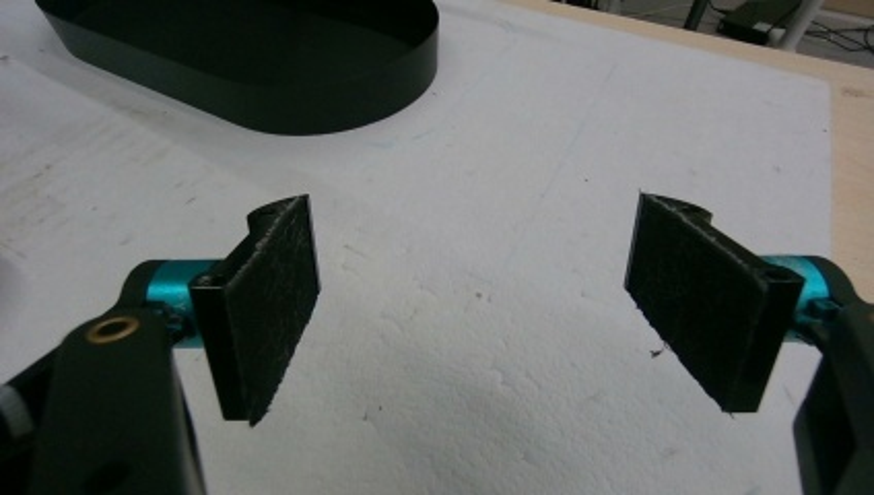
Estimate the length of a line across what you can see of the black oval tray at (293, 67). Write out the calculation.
True size ≈ 21.8 cm
Edges: (99, 67), (435, 67)
Size in pixels = 435 - 99 = 336 px
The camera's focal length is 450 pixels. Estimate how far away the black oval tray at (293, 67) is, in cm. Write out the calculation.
Distance = focal length × true size / size in pixels = 450 × 21.8 / 336 = 29.2 cm
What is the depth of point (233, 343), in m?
0.07
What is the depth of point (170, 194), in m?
0.22
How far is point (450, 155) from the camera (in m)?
0.23
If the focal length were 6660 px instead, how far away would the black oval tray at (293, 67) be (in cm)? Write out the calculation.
Distance = focal length × true size / size in pixels = 6660 × 21.8 / 336 = 432.1 cm
